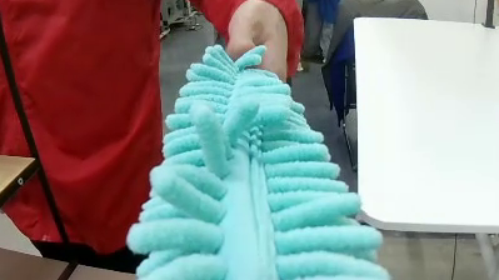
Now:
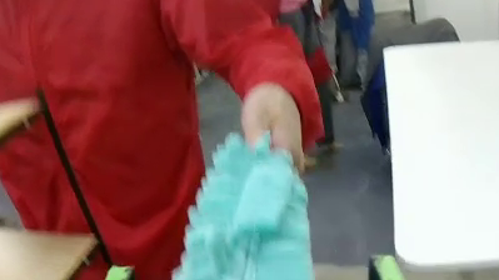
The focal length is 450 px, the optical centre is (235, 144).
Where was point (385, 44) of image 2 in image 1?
[354, 16]
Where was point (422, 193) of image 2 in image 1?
[387, 153]
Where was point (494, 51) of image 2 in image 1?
[466, 33]
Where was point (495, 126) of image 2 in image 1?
[465, 99]
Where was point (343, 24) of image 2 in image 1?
out of view
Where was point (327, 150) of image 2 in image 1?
hidden
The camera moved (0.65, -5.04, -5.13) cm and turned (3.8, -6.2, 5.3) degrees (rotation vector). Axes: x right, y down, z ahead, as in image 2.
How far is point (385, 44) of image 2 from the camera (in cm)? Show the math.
Same point in image 1: (354, 16)
Lens distortion: too large to triangulate
Depth by eye ≈ 211.1 cm
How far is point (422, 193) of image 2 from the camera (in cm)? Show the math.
Same point in image 1: (387, 153)
Lens distortion: too large to triangulate
Depth by eye ≈ 73.5 cm
